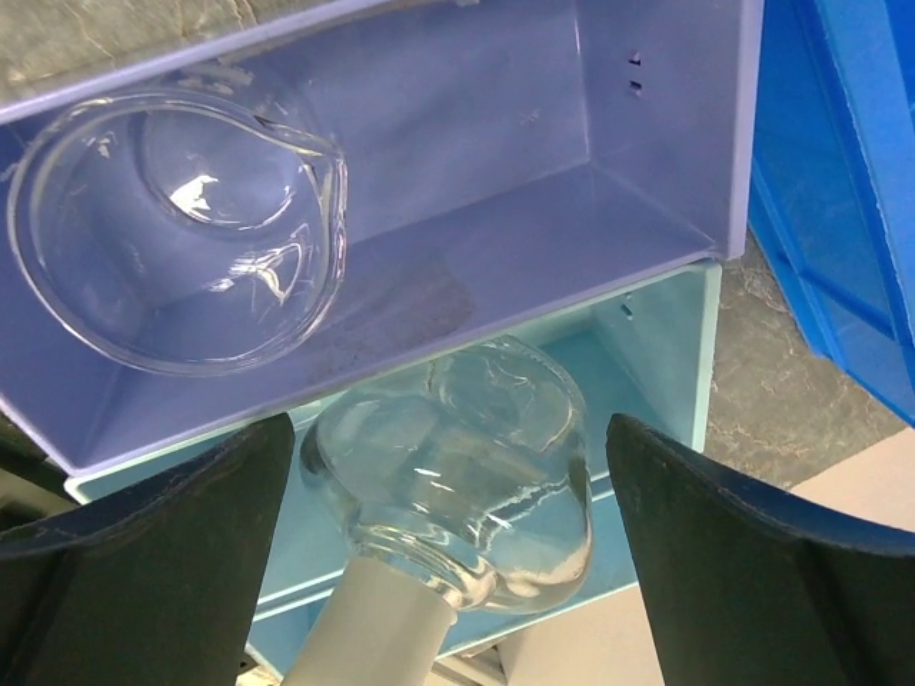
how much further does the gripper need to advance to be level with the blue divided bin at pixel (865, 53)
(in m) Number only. 0.024
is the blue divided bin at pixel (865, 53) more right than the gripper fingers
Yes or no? yes
